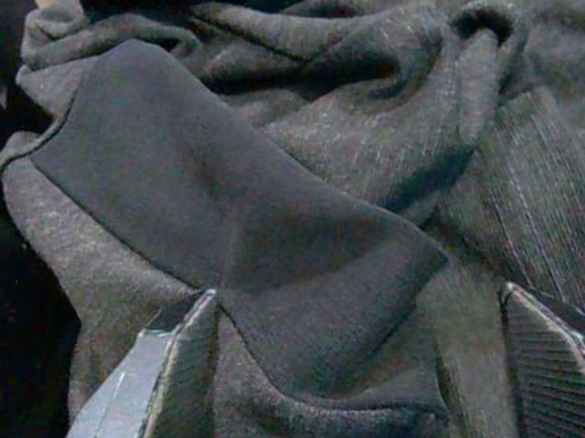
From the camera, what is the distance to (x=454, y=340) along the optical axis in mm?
110

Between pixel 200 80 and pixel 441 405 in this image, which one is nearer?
pixel 441 405

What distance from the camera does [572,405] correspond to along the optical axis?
80mm

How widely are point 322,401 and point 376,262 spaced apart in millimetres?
35

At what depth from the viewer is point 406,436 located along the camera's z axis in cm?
9.0

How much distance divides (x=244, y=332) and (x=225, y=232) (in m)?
0.025

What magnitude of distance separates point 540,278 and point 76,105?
0.430 ft

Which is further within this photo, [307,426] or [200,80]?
[200,80]

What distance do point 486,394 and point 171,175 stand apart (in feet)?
0.282

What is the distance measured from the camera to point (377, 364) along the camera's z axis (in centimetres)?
10.7

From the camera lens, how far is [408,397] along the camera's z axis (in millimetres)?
92

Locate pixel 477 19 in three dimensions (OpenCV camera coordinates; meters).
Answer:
(0.044, -0.047, 0.129)

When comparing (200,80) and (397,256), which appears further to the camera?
(200,80)

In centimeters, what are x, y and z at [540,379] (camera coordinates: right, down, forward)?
(4.2, 2.7, 9.1)

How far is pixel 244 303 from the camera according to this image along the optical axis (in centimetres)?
11.1

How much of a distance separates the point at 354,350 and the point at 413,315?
0.58 inches

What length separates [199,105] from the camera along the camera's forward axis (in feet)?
0.443

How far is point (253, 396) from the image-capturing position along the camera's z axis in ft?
0.301

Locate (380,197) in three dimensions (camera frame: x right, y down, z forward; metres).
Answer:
(0.019, -0.005, 0.119)

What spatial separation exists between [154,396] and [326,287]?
0.048 meters

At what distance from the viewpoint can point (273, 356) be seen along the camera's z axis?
0.102 meters
